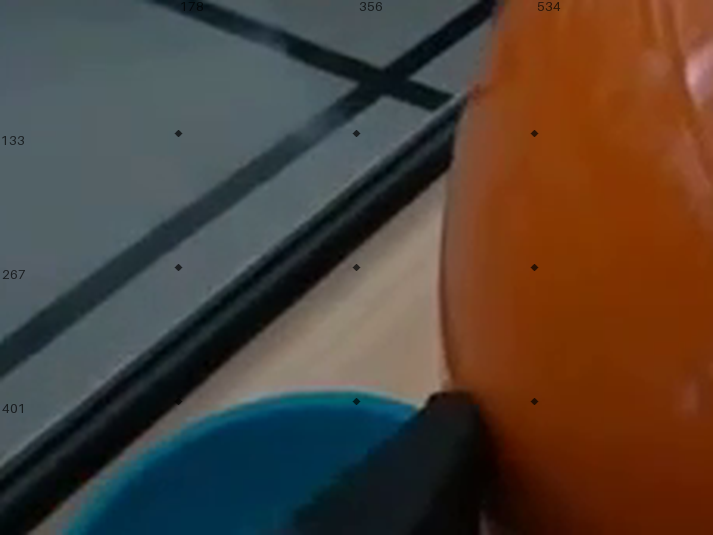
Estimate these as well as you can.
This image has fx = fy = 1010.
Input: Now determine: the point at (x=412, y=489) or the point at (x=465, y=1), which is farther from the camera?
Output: The point at (x=465, y=1)
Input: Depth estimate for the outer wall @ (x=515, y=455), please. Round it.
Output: 9 centimeters
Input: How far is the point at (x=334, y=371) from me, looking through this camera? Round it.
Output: 47 centimeters
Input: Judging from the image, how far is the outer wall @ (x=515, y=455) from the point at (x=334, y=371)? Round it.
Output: 37 centimeters
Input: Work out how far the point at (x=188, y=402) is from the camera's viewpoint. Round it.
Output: 47 centimeters
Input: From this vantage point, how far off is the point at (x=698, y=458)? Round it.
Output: 7 centimeters
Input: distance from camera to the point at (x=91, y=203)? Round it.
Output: 211 centimeters
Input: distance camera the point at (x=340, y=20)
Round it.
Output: 249 centimeters
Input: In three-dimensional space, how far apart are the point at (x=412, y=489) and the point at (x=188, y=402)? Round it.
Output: 40 centimeters
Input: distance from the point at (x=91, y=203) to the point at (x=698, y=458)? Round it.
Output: 210 centimeters
